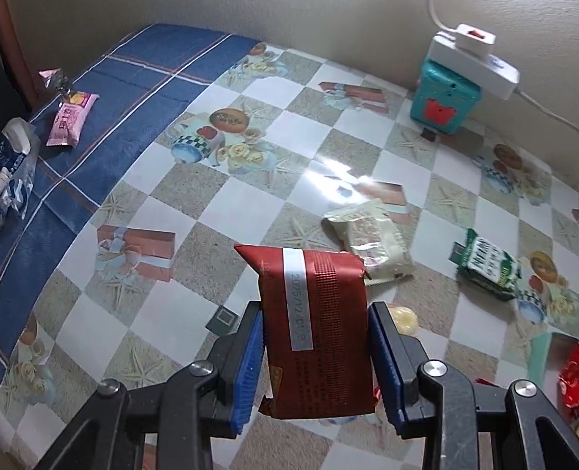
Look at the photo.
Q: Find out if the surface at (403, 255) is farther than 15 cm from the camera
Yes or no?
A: Yes.
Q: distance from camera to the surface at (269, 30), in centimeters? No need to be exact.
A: Roughly 44 cm.
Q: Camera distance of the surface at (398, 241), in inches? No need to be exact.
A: Roughly 11 in.
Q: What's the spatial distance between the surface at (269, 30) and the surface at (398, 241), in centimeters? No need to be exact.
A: Roughly 40 cm.
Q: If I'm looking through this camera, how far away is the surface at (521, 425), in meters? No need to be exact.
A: Roughly 0.05 m.
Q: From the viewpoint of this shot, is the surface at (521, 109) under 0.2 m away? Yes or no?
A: No.
